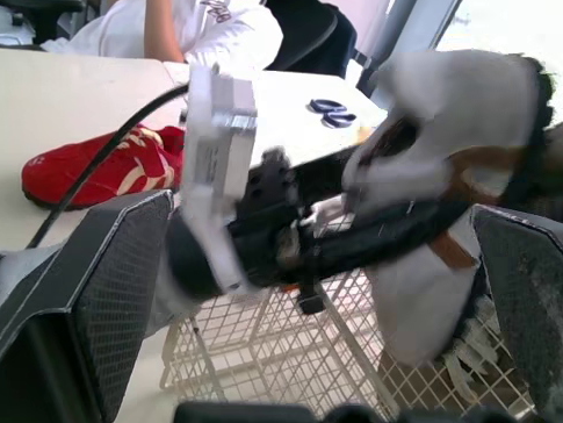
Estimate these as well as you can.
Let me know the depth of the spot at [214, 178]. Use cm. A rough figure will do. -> The spot at [214, 178] sits about 17 cm away.
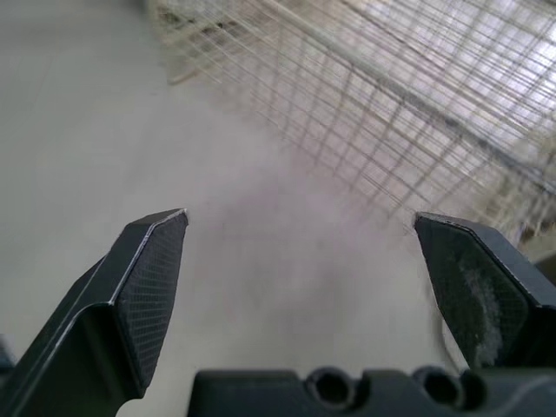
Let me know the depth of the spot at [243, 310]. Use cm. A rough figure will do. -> The spot at [243, 310] sits about 15 cm away.
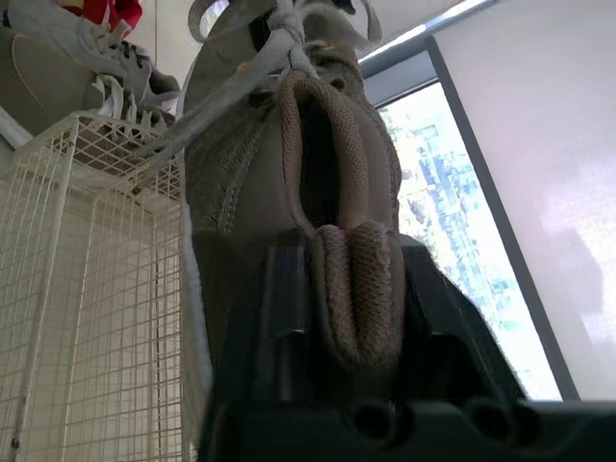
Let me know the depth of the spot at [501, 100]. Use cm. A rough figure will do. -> The spot at [501, 100] sits about 89 cm away.
